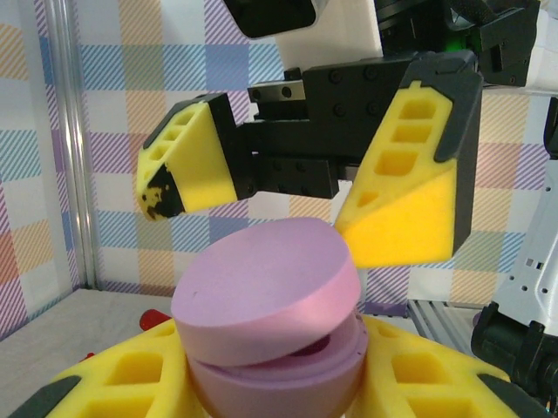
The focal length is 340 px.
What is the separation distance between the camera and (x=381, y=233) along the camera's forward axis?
0.301ft

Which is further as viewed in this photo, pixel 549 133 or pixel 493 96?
pixel 493 96

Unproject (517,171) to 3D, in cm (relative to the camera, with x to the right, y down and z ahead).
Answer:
(47.3, -7.4, 65.9)

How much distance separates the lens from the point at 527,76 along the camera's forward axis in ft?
0.81

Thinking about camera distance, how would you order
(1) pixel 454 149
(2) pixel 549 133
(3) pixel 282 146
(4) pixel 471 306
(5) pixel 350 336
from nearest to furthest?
(5) pixel 350 336 < (1) pixel 454 149 < (3) pixel 282 146 < (2) pixel 549 133 < (4) pixel 471 306

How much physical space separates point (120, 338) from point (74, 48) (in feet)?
1.92

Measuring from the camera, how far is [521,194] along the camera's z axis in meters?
0.67

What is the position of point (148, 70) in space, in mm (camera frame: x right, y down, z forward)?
(-257, -288, 698)

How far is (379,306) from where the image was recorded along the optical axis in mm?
754

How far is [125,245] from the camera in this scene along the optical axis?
0.80 meters

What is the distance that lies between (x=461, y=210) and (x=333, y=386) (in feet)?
0.22

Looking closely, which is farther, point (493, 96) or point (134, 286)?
point (134, 286)

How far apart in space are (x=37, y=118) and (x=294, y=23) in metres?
0.70

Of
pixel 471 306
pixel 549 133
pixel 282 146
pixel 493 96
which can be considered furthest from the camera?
pixel 471 306

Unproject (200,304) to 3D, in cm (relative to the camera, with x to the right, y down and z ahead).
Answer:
(-1.4, 1.8, 6.4)

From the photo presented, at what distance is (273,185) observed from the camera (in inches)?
8.01

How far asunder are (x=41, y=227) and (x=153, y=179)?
678 millimetres

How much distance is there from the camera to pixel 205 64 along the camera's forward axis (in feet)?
2.24

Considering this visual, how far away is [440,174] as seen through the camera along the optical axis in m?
0.09

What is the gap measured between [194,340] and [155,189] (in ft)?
0.33

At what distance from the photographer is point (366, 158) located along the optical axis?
0.10 metres

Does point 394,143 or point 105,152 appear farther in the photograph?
point 105,152

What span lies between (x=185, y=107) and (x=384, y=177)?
0.394 feet
